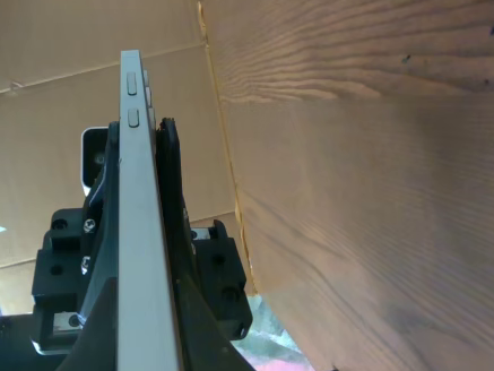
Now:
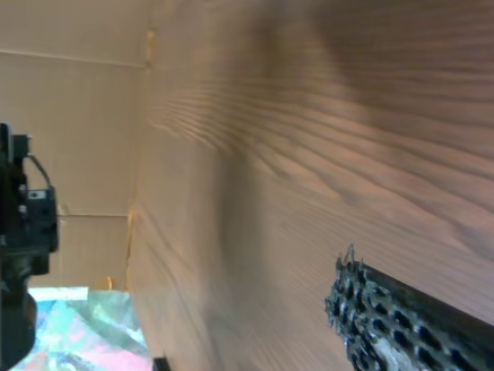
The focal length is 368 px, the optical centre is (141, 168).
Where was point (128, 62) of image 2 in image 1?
[184, 44]
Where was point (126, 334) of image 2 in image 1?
[269, 341]
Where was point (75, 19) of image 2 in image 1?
[115, 19]
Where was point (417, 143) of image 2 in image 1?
out of view
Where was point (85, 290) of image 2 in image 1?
hidden
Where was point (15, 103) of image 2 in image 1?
[82, 127]
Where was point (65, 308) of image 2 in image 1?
hidden
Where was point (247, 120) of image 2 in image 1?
[377, 35]
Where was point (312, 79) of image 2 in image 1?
out of view
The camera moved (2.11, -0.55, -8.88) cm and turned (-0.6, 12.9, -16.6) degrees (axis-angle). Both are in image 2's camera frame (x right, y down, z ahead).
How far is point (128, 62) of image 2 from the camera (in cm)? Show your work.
In image 1: (184, 44)
Lens distortion: small
With the camera's turn undone = (184, 44) rotated by (0.6, -12.9, 16.6) degrees = (136, 47)
Shift in y = 47 - 62 = -15 px
Pixels from centre = 47 - 168 = -121 px
Depth = (focal length × move down - pixels from centre × move ahead) / shift = (368 × (-0.55) - (-121) × (-8.88)) / (-15) = (-202.4 - 1074.48) / (-15) = -1276.88 / (-15) = 85.1 cm
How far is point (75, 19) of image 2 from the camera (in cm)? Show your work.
In image 1: (115, 19)
Lens distortion: small
With the camera's turn undone = (115, 19) rotated by (0.6, -12.9, 16.6) degrees = (77, -3)
Shift in y = -3 - 19 = -22 px
Pixels from centre = -3 - 168 = -171 px
Depth = (focal length × move down - pixels from centre × move ahead) / shift = (368 × (-0.55) - (-171) × (-8.88)) / (-22) = (-202.4 - 1518.48) / (-22) = -1720.88 / (-22) = 78.2 cm
